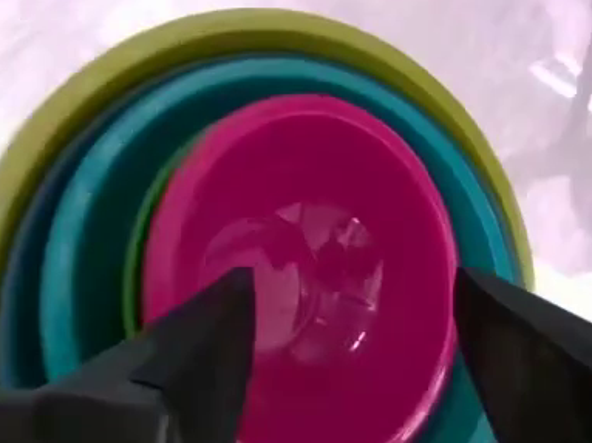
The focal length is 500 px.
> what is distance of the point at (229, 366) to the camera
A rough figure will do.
0.08 meters
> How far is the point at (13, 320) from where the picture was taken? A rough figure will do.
0.11 meters
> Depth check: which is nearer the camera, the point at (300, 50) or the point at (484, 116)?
the point at (300, 50)
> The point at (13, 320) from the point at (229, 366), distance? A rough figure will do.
0.06 meters
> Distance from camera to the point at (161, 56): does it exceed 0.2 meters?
no
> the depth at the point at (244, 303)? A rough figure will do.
0.09 meters
